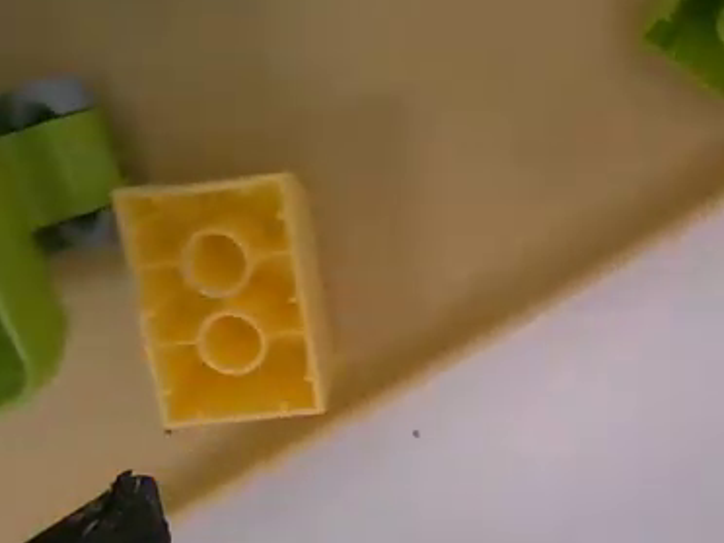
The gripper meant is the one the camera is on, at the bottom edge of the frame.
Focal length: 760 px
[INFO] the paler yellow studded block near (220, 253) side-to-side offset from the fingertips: Left by 48 millimetres
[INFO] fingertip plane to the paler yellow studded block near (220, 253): 61 millimetres
